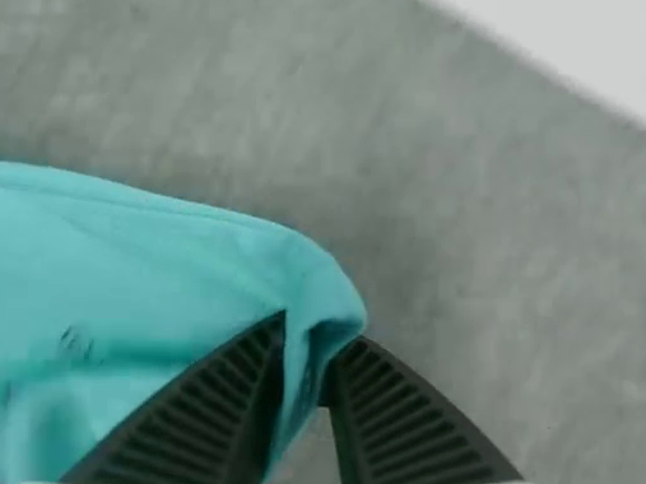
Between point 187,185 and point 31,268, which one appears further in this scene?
point 187,185

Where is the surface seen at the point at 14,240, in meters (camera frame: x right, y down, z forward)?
(-0.085, -0.001, 0.162)

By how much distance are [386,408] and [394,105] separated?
0.658 feet

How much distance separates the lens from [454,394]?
250 millimetres

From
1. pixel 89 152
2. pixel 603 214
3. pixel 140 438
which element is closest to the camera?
pixel 140 438

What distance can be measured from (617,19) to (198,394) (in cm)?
29.9

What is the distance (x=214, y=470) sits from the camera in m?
0.086

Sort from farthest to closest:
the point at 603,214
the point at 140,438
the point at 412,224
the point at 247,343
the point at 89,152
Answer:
the point at 603,214
the point at 412,224
the point at 89,152
the point at 247,343
the point at 140,438

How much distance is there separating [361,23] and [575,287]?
17.2 centimetres

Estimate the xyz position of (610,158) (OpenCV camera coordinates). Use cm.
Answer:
(16.8, -4.9, 32.8)

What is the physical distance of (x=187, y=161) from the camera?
227 mm

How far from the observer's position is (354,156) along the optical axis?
258 mm

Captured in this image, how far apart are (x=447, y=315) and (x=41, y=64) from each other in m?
0.192

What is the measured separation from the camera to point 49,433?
0.165 meters

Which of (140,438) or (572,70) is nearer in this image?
(140,438)

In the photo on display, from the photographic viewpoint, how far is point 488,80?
305 millimetres

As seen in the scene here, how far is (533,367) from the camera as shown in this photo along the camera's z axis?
0.889 ft

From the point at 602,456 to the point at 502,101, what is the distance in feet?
0.607

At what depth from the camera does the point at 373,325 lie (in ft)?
0.794

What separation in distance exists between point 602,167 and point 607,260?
0.056 metres

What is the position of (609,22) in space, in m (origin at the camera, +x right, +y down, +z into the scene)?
(0.152, -0.117, 0.296)

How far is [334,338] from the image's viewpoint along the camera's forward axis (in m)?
0.123

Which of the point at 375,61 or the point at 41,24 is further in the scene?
the point at 375,61
